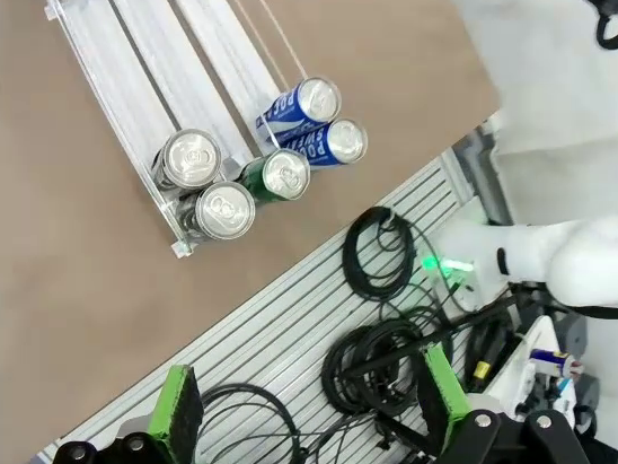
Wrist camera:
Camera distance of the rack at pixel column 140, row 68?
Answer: Approximately 45.5 cm.
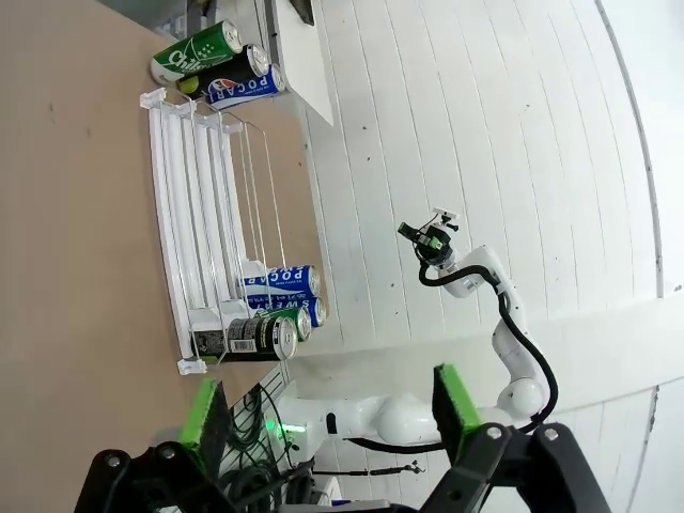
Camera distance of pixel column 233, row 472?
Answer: Approximately 74.7 cm.
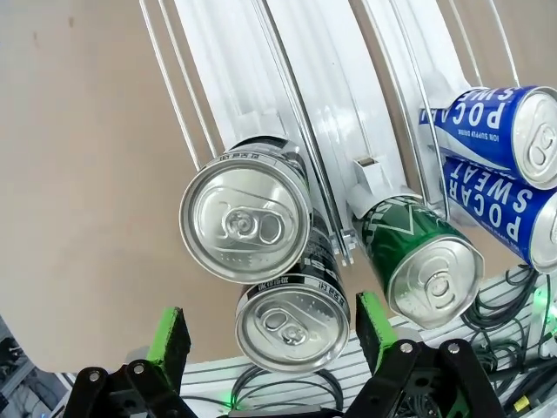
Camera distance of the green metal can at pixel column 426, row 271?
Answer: Approximately 13.2 cm.
